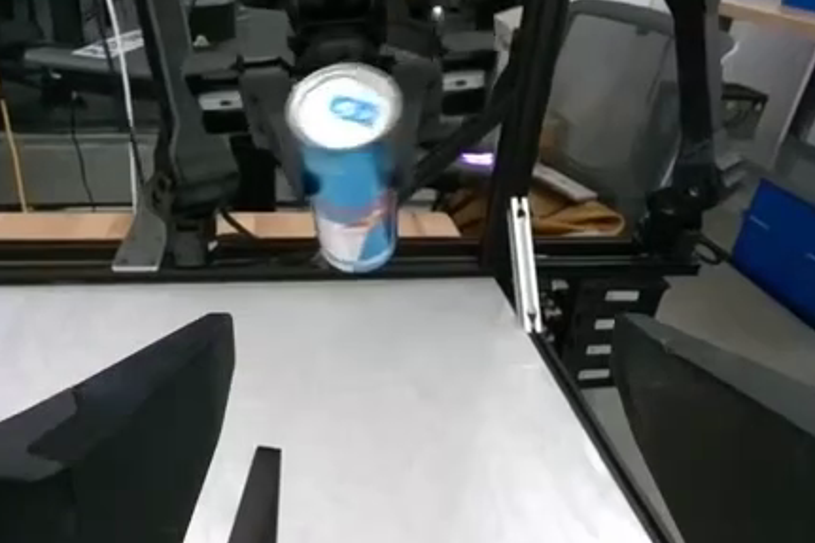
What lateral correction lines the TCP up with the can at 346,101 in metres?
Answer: 0.019 left
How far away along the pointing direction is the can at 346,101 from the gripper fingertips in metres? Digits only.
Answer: 0.215
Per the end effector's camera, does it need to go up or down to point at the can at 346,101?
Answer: up
